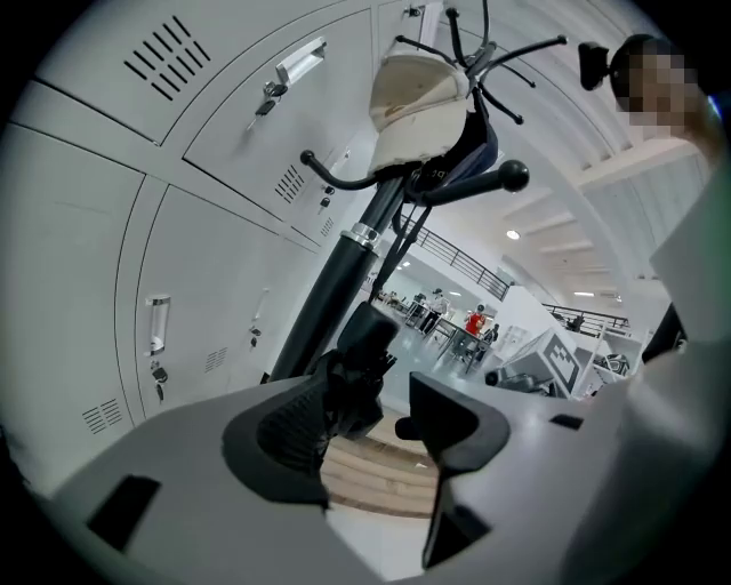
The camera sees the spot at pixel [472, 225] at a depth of 533.5 cm.
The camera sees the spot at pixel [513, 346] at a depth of 463.8 cm.
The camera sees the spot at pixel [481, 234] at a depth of 536.5 cm.
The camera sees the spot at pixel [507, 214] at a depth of 441.0 cm.
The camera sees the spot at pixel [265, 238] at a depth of 32.3 cm.
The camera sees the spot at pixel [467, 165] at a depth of 16.7 cm.
